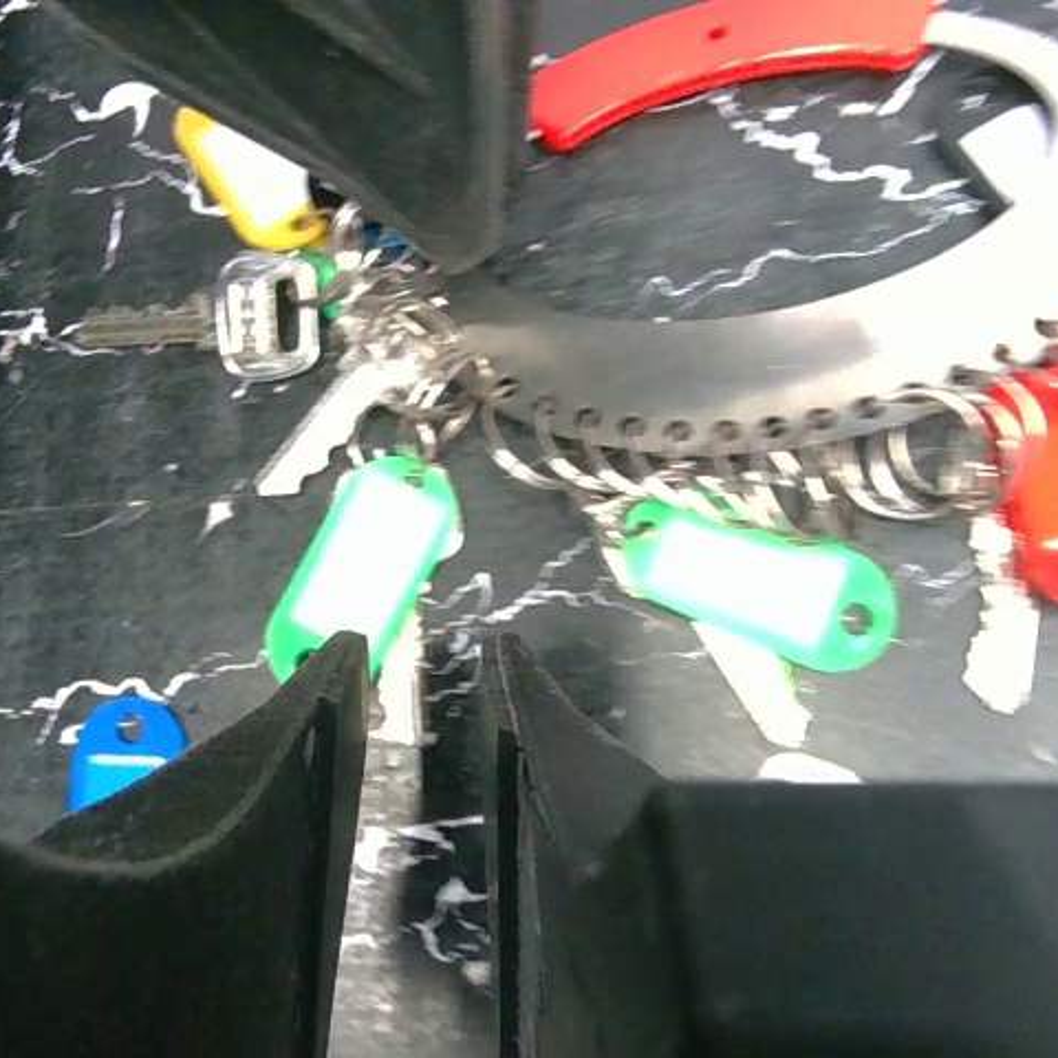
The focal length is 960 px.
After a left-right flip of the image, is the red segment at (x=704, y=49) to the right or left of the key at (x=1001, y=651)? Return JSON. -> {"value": "right"}
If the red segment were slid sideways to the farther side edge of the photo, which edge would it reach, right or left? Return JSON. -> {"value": "left"}
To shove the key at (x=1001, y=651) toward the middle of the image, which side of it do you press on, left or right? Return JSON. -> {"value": "right"}
